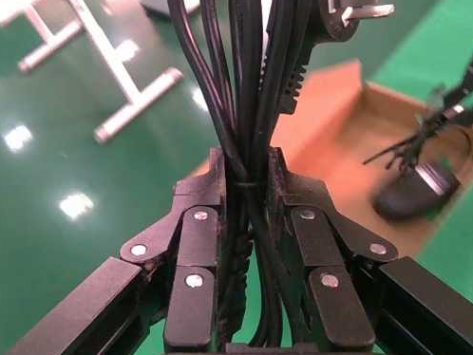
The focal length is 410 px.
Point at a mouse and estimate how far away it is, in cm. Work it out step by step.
Position in the image: (415, 193)
Edges: (376, 211), (453, 173)
Span in pixels = √((453 - 376)² + (211 - 173)²) = 86 px
Real span ≈ 9.5 cm
Depth = focal length · real span / span in pixels = 410 · 9.5 / 86 = 45.3 cm
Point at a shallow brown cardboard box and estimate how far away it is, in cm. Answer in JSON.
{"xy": [353, 117], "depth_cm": 58.7}
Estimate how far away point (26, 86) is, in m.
2.144
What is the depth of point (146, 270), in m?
0.104
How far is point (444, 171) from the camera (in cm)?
47.9
